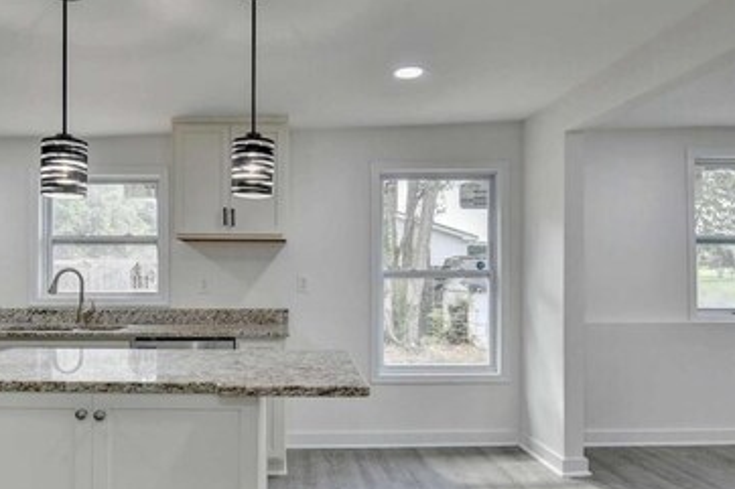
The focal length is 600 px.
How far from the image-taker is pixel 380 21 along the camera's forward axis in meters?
2.59

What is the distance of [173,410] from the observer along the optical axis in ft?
5.67

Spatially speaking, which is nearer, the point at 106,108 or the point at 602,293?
the point at 106,108

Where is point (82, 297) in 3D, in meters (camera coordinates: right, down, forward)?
(-1.97, 0.36, 3.89)

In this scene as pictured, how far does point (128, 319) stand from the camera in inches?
158

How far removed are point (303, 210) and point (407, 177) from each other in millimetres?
790

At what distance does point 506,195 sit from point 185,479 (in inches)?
132

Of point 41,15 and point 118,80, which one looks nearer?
point 41,15

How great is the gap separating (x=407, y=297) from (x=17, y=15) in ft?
10.1

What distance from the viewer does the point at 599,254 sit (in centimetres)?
473

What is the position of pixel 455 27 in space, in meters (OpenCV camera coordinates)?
(0.36, -0.93, 2.72)

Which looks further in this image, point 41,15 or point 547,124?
point 547,124

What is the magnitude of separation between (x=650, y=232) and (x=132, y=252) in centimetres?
375

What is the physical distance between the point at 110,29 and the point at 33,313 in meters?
2.43

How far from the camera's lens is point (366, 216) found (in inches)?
173

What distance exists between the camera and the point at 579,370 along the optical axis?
3.98 m

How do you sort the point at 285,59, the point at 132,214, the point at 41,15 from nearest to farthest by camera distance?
the point at 41,15, the point at 285,59, the point at 132,214

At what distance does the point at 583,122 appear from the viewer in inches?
148

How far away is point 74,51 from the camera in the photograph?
2.68 m

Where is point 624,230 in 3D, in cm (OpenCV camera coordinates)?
(181, -9, 475)

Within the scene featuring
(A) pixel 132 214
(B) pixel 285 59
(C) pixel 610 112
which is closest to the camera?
(B) pixel 285 59

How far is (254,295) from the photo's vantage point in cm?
423

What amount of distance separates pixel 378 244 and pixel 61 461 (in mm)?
2947
